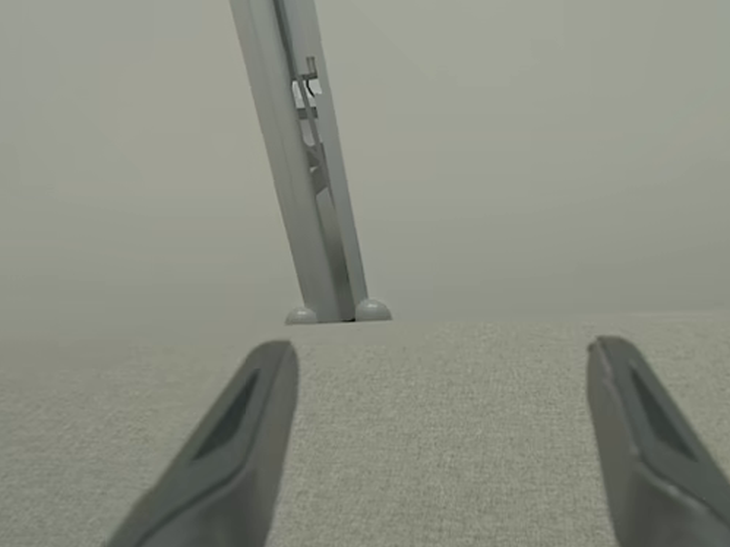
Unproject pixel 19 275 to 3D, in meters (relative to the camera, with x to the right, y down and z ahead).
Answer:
(-0.402, 0.003, 0.882)

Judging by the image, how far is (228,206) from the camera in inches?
30.49

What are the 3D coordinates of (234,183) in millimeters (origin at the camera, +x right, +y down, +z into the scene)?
(-132, -93, 761)

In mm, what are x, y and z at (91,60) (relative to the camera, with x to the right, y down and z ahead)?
(-269, -211, 746)

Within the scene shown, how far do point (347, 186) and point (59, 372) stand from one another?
356 millimetres

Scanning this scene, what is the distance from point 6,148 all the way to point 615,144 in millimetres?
635

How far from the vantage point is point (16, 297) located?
897 millimetres

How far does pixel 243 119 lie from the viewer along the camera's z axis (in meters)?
0.731

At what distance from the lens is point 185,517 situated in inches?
2.98

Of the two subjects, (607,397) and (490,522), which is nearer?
(607,397)

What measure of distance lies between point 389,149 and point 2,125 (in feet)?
1.367

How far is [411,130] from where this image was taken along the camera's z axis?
705 millimetres

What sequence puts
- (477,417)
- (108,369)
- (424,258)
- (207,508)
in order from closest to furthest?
1. (207,508)
2. (477,417)
3. (108,369)
4. (424,258)

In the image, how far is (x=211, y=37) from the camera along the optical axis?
707 mm

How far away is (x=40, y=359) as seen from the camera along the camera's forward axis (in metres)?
0.511

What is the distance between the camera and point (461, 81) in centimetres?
67.2

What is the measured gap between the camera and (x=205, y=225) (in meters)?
0.790

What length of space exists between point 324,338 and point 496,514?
0.210m

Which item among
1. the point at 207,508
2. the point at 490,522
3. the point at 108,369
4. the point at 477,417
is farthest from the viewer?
the point at 108,369

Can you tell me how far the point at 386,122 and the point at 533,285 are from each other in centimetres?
22.2

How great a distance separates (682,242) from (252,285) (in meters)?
0.452

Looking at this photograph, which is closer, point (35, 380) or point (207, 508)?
point (207, 508)

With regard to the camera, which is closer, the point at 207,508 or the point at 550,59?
the point at 207,508
